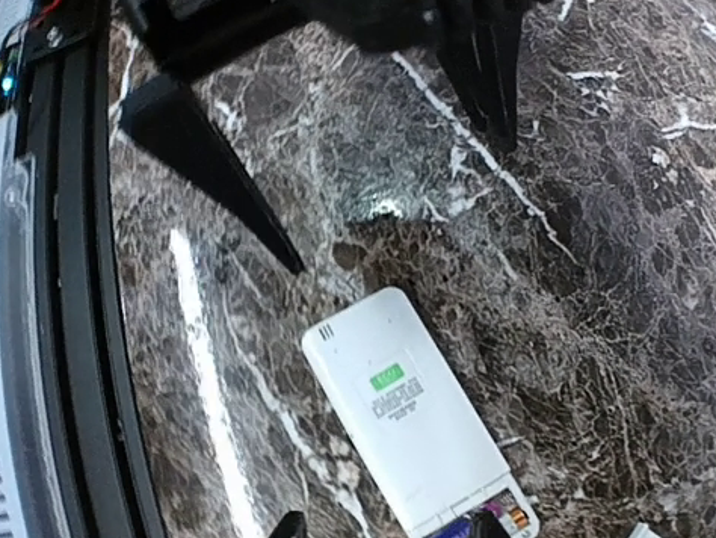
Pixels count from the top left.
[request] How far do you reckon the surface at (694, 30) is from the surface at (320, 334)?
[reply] 14.2 inches.
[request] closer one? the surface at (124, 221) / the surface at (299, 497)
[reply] The surface at (299, 497).
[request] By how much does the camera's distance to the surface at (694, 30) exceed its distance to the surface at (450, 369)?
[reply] 2.8 inches.
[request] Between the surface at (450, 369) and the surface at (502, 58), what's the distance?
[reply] 5.8 inches.
